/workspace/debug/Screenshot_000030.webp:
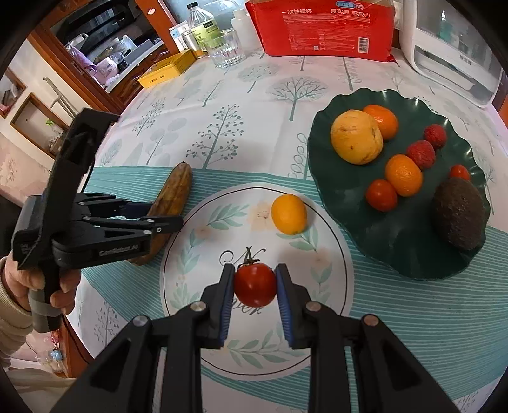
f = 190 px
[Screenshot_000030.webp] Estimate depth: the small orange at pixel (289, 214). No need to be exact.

Approximately 16 cm.

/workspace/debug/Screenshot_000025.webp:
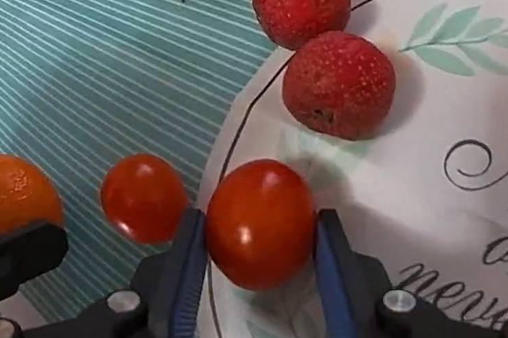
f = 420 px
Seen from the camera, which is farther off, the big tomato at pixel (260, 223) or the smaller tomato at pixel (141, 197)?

The smaller tomato.

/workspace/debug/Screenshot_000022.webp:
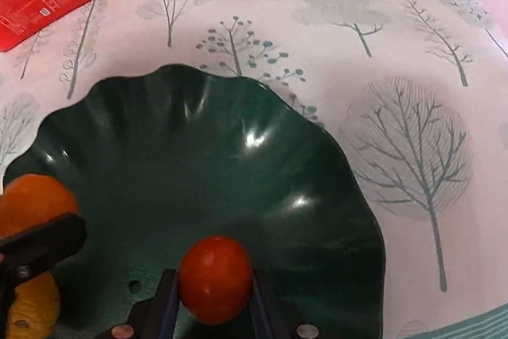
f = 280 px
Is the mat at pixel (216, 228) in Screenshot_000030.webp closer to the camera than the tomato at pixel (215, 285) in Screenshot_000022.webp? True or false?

False.

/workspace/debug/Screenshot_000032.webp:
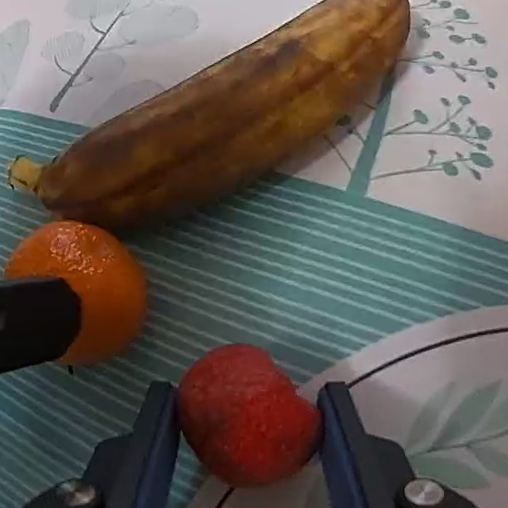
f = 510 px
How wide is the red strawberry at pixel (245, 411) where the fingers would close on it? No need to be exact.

Approximately 3 cm.

